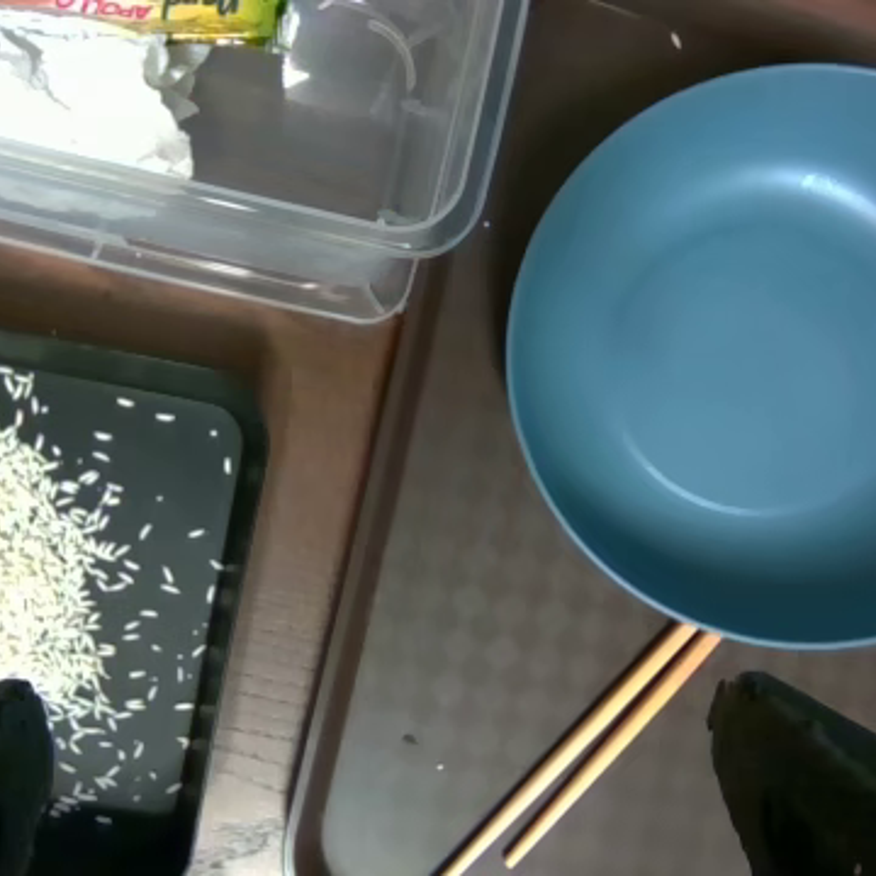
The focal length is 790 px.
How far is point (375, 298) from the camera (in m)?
0.31
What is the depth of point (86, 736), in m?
0.30
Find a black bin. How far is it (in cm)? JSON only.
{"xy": [203, 414], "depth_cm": 30.7}
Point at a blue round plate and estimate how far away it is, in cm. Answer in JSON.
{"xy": [809, 344], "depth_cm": 32.3}
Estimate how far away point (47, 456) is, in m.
0.30
